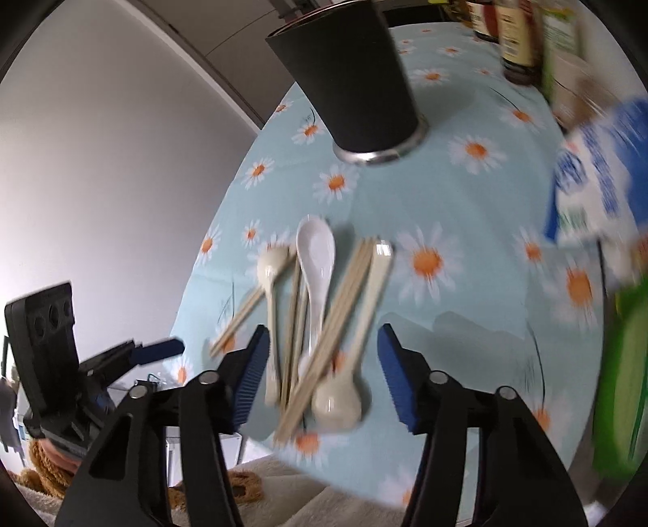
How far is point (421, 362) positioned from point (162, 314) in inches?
58.74

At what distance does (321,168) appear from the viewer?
0.277m

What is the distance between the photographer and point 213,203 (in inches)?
57.73

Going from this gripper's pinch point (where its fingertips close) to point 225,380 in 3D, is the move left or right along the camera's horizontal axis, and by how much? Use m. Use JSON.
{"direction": "left", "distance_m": 0.036}

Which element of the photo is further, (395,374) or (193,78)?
(193,78)

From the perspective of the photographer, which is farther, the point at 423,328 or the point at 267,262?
the point at 267,262

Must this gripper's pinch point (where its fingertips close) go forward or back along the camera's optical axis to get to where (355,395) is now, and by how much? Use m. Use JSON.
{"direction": "forward", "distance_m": 0.030}

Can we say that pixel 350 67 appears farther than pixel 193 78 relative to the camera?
No

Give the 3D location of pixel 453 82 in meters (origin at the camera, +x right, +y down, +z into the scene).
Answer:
(0.186, -0.261, 0.238)

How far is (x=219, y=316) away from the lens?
26.4cm

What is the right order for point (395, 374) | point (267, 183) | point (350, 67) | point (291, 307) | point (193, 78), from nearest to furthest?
point (395, 374) < point (350, 67) < point (291, 307) < point (267, 183) < point (193, 78)

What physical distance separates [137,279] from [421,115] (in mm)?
1401

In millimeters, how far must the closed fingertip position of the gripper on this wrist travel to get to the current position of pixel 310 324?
76

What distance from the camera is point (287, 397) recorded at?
191mm

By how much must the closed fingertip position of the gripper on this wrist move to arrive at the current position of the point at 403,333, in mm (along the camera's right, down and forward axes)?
(59, 11, 42)

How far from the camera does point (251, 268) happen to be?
0.875 feet

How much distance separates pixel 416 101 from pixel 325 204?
0.637 ft

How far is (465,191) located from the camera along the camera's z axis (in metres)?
0.185

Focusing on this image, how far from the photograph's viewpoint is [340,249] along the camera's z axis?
22.3 centimetres

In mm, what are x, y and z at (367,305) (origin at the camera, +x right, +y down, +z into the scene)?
(36, 28, 191)

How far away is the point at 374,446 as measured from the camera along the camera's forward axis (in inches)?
5.74

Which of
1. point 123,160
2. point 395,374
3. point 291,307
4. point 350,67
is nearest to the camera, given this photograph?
point 395,374

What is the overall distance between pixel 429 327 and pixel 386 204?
0.117 meters

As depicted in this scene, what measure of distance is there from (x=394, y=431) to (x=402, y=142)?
0.860 ft

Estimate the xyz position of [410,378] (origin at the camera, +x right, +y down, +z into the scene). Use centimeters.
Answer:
(3.1, 3.8, 7.7)

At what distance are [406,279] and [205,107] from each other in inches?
66.81

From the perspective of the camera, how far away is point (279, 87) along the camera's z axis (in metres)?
1.223
